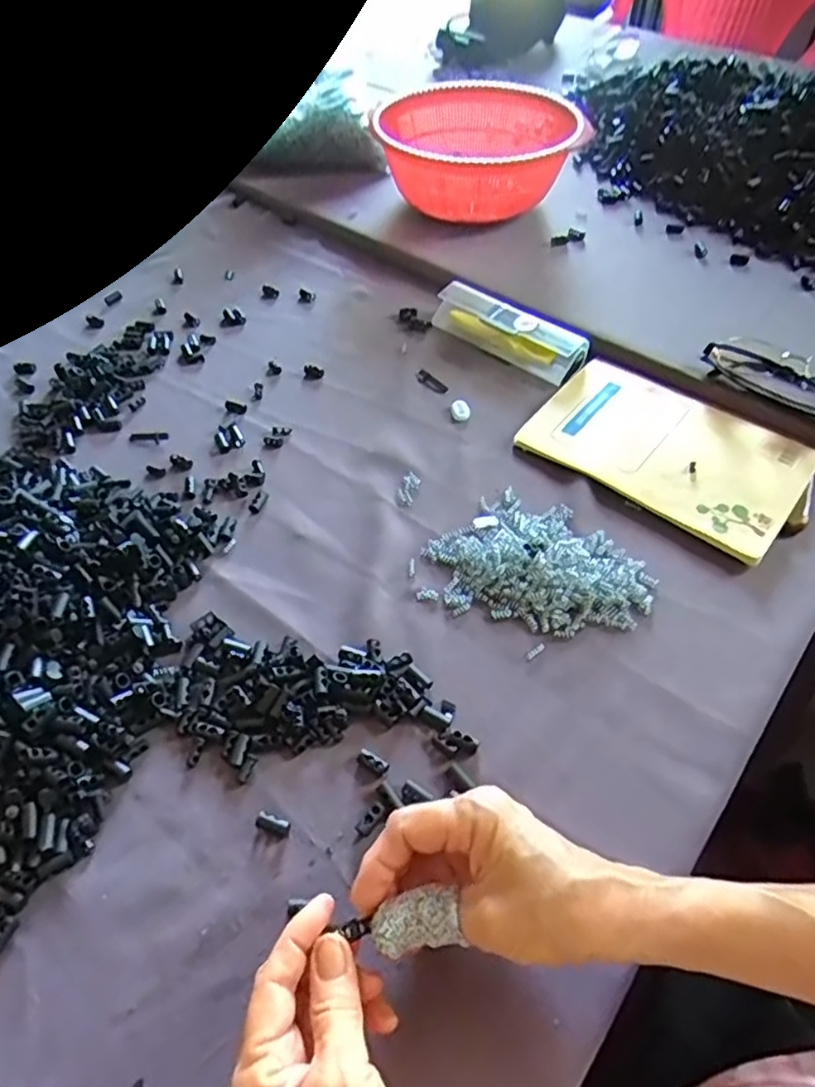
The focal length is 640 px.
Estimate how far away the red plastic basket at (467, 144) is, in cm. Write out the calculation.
Edge pixels: (370, 129), (588, 129)
Actual size across the view ≈ 25.7 cm
Size in the image = 588 − 370 = 218 px
Depth = focal length × actual size / size in the image = 640 × 25.7 / 218 = 75.4 cm
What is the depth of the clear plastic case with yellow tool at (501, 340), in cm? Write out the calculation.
Edge pixels: (437, 298), (584, 363)
Actual size across the view ≈ 15.3 cm
Size in the image = √((584 − 437)² + (363 − 298)²) = 161 px
Depth = focal length × actual size / size in the image = 640 × 15.3 / 161 = 60.8 cm
